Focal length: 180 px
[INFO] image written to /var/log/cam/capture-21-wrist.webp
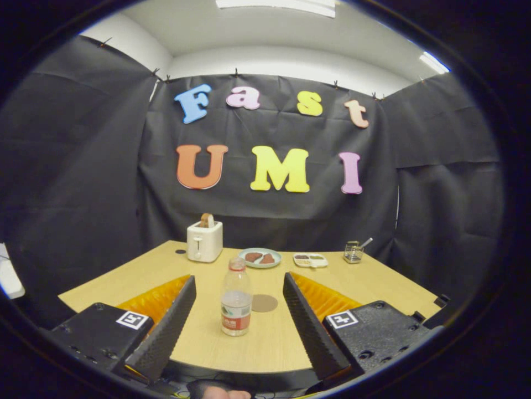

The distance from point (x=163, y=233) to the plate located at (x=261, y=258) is 60.9 centimeters.
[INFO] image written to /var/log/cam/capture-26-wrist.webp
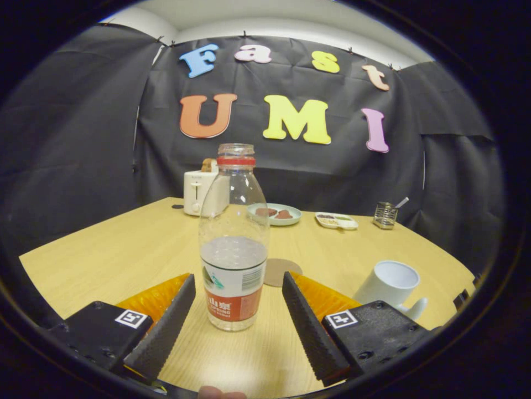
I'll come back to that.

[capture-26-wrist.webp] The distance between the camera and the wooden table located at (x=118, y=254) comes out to 25.8 centimeters.
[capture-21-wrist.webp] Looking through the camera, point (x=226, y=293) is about 26.4 centimeters away.
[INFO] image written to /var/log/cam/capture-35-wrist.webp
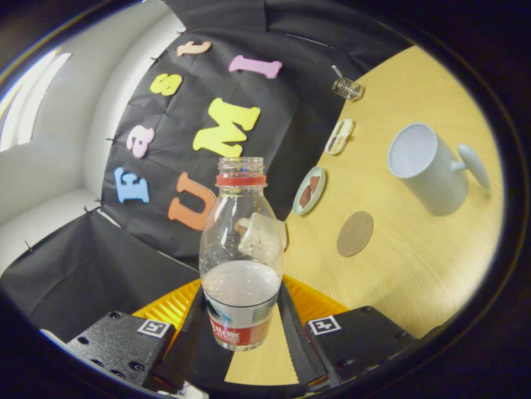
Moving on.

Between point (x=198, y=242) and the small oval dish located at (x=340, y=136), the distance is 93.0 centimeters.
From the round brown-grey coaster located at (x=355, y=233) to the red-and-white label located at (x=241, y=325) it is 30.1 centimeters.
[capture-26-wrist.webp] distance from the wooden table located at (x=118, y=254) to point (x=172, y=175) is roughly 63.2 centimeters
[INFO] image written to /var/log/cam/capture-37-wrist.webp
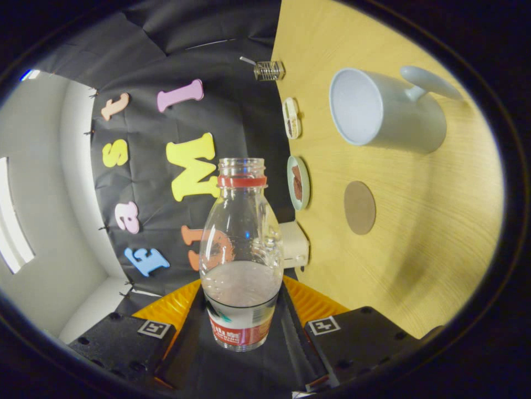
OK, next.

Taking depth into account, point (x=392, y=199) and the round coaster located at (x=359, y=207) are 9.0 centimeters apart.
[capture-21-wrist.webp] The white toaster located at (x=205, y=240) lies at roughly 66.8 centimeters from the camera.
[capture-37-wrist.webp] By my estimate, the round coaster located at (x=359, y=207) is 29.4 centimeters from the camera.
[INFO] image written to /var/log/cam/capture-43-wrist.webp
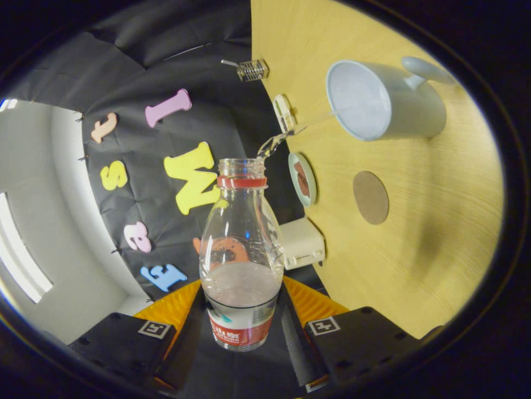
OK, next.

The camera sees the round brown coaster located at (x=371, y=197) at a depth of 28.2 centimeters.
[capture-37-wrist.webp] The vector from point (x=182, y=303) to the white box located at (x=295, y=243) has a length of 52.7 centimeters.
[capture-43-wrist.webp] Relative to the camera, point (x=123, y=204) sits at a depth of 91.0 centimeters.
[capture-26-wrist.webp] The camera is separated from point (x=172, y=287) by 10.6 centimeters.
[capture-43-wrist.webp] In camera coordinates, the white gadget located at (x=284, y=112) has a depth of 54.6 centimeters.
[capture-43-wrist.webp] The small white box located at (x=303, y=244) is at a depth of 57.0 centimeters.
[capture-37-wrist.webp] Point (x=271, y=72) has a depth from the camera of 52.0 centimeters.
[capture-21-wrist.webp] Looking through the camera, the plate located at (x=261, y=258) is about 74.8 centimeters away.
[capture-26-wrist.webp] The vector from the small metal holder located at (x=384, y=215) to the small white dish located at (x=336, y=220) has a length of 26.7 centimeters.
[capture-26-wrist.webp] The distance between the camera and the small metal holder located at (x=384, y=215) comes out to 67.1 centimeters.
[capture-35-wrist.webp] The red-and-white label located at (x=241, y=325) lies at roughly 9.9 centimeters from the camera.
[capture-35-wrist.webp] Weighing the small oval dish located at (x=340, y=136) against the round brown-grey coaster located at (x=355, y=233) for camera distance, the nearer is the round brown-grey coaster.
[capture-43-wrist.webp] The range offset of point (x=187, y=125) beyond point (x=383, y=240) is 52.4 centimeters.
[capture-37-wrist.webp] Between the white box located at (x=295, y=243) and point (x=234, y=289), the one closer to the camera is point (x=234, y=289).
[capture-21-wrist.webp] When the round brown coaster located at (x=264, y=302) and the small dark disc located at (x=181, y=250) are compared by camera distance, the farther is the small dark disc.
